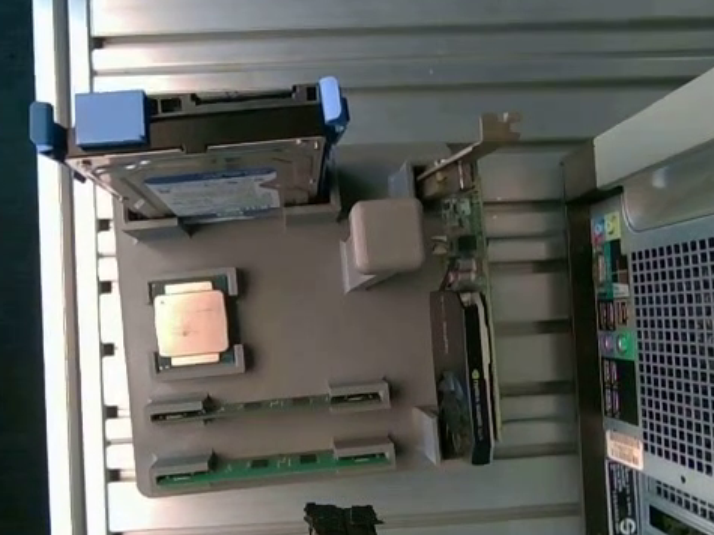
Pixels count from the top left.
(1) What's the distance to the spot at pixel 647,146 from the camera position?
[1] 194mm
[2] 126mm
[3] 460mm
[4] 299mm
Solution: [4]
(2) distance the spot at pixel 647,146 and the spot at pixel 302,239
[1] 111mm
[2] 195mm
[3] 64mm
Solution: [2]
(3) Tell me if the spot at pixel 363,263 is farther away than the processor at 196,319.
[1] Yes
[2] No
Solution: [2]
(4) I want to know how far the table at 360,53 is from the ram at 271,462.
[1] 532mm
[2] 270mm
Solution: [2]
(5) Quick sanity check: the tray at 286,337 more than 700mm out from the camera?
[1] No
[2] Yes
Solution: [1]
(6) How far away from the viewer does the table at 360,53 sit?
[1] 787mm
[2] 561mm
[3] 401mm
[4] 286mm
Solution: [3]
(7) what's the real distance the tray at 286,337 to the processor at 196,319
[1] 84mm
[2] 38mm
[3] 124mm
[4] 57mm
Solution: [4]
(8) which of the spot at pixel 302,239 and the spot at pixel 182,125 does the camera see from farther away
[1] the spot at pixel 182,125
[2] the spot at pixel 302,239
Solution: [2]
